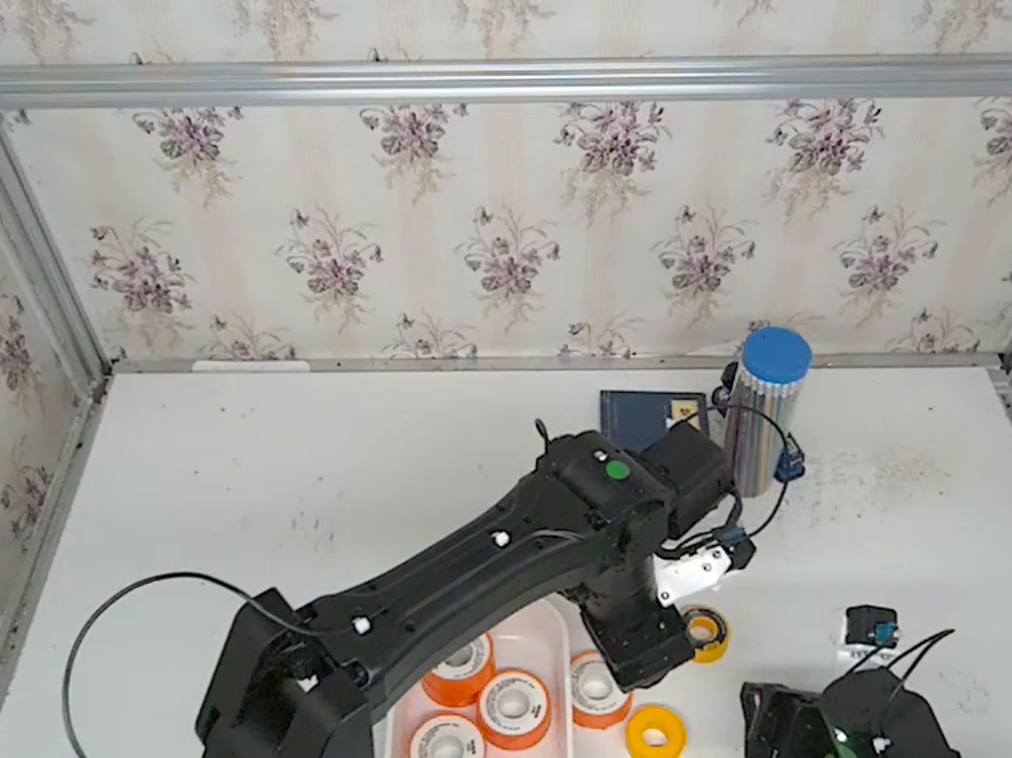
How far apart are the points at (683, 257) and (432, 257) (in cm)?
30.1
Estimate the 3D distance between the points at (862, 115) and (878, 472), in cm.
39.6
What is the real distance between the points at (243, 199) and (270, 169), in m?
0.052
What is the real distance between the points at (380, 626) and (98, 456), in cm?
76.5
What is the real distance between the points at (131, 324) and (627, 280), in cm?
62.3
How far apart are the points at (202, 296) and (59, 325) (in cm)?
17.5
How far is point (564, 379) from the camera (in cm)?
125.1
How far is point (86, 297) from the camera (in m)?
1.187
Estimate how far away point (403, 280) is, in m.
1.179
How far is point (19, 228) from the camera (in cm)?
107.3
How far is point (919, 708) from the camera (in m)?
0.624
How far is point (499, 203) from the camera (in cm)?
111.1
